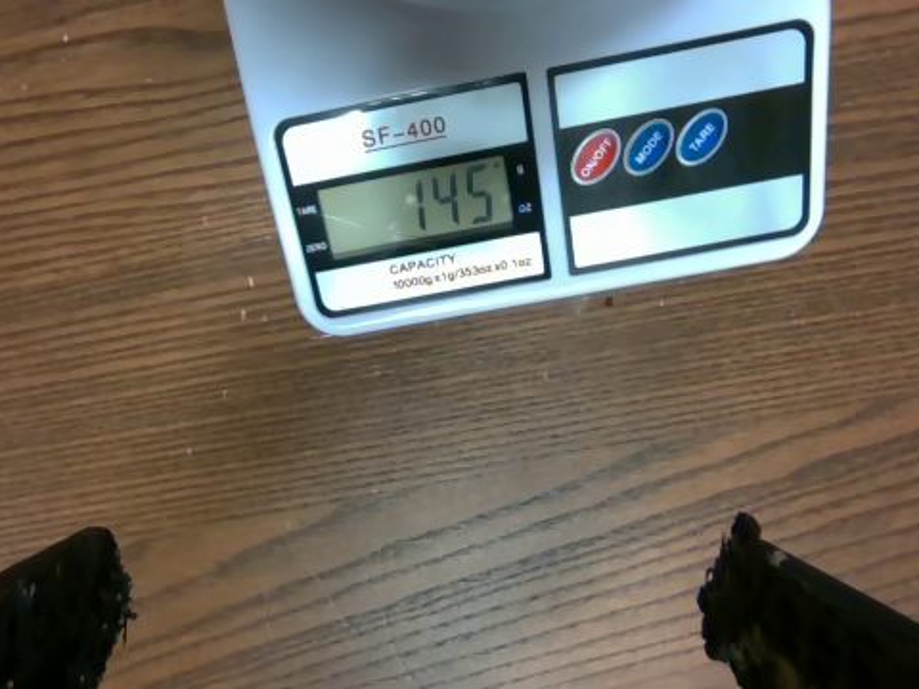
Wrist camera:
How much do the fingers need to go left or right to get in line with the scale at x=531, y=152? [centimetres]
right: 2.8
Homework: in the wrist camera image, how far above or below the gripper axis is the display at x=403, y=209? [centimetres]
up: 3.0
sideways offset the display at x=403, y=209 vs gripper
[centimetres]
left: 0.7
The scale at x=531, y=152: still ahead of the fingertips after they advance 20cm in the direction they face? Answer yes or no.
no
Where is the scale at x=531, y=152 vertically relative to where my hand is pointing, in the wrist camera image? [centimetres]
up: 4.5
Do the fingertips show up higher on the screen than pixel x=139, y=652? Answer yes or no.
yes
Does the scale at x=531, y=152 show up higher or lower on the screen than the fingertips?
higher
